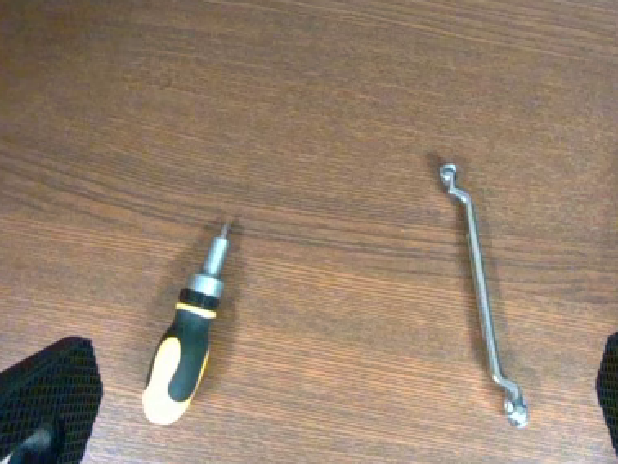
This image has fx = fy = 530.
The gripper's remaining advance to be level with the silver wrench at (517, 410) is 14.7 cm.
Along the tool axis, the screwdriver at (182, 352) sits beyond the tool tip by 15.5 cm.
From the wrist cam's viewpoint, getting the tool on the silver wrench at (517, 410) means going down.
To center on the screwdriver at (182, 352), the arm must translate left.
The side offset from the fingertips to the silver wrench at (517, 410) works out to 9.7 cm right.
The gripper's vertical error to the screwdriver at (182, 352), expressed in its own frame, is 15.0 cm down.
